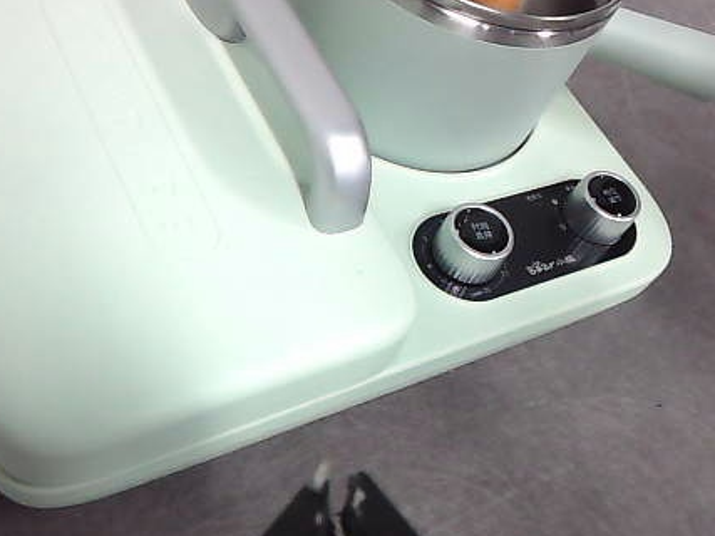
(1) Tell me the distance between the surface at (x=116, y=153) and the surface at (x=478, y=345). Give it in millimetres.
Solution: 173
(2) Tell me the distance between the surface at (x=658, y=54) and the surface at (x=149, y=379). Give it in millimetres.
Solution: 307
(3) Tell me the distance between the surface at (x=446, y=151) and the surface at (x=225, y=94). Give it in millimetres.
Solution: 112
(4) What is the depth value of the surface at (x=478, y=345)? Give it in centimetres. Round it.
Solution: 34
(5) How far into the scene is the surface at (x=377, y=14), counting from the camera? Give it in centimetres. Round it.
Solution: 33
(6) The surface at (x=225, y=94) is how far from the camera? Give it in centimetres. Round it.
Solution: 33
